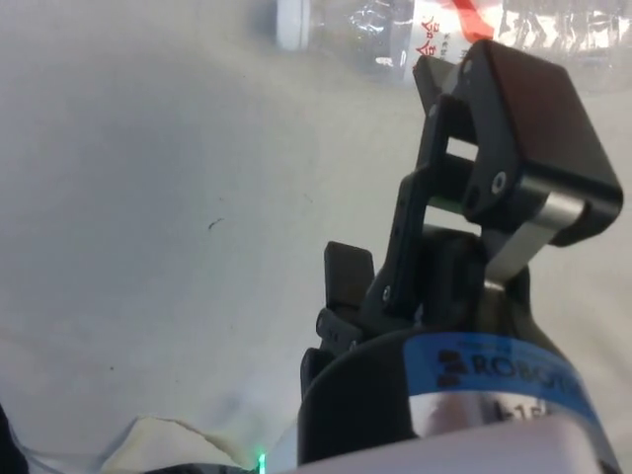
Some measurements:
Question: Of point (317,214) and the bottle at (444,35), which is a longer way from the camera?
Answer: point (317,214)

